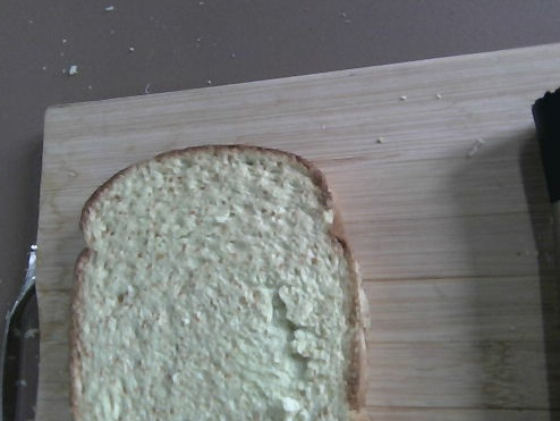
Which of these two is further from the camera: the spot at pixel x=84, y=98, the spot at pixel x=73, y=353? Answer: spot at pixel x=84, y=98
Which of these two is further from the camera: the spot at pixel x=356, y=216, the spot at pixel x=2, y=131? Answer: spot at pixel x=2, y=131
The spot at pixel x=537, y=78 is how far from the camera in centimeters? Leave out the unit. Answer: 19.5
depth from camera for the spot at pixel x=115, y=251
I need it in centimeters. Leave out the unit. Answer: 20.4
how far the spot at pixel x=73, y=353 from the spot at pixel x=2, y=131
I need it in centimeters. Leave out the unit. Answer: 13.7
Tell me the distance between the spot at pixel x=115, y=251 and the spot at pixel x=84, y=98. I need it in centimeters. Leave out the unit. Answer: 10.0
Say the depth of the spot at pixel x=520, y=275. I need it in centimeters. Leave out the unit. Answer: 18.3
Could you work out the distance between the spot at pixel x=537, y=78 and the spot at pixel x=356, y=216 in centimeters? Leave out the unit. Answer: 8.5
